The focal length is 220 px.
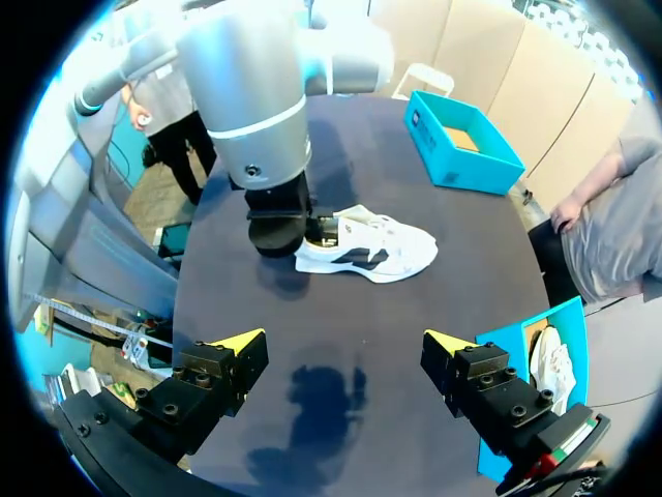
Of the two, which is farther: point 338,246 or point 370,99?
point 370,99

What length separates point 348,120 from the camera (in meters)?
0.67

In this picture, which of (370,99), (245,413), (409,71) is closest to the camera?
(245,413)

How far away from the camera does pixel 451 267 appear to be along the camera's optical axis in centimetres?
45.1

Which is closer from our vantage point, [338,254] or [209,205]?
[338,254]

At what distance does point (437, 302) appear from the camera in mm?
414

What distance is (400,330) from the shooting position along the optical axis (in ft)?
1.27

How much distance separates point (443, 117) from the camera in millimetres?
681

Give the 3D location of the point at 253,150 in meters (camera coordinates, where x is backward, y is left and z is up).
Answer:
(-0.158, 0.078, 0.088)

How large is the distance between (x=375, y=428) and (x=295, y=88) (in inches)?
19.18

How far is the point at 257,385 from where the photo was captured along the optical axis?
31.9cm

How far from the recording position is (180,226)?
88.4 centimetres

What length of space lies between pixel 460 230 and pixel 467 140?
48.6 centimetres

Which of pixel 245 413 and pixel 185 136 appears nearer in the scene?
pixel 245 413

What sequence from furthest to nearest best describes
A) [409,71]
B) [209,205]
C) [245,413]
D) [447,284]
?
[409,71] → [209,205] → [447,284] → [245,413]

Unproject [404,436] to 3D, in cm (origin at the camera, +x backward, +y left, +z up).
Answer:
(-29.3, -11.1, -34.2)

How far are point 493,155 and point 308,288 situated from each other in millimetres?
759

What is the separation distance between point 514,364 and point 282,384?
1.347 ft

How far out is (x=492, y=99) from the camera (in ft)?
5.01

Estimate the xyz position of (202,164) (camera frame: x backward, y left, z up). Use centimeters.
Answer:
(-118.4, 100.0, 63.1)

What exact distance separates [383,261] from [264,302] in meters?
0.24

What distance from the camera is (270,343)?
357 mm

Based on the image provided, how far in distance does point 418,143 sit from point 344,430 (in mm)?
780
